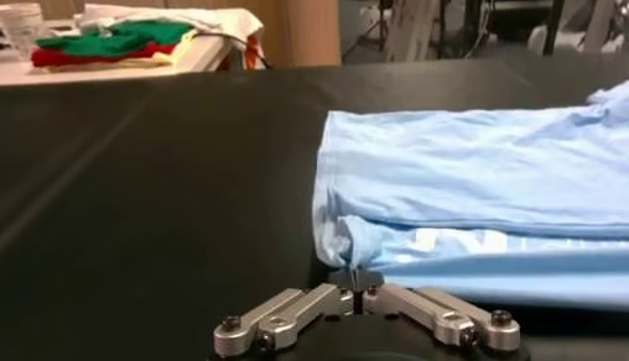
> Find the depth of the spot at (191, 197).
approx. 14.3 inches
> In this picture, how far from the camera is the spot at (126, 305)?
approx. 10.4 inches
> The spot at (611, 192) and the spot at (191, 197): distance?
approx. 13.4 inches
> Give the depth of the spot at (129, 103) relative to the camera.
approx. 22.1 inches
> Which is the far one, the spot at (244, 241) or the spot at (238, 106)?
the spot at (238, 106)
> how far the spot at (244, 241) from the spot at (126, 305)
approx. 3.4 inches
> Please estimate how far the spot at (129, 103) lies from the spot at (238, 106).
approx. 6.3 inches
